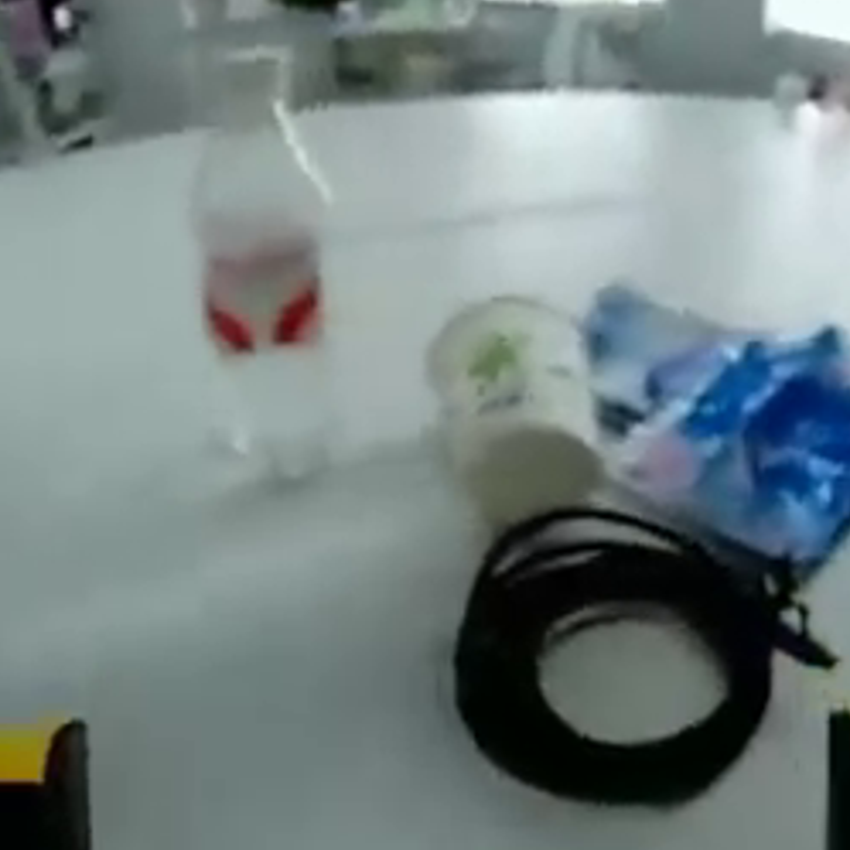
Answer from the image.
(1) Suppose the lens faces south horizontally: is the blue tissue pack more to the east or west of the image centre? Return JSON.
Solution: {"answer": "west"}
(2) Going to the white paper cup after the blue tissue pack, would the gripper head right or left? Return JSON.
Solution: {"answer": "left"}
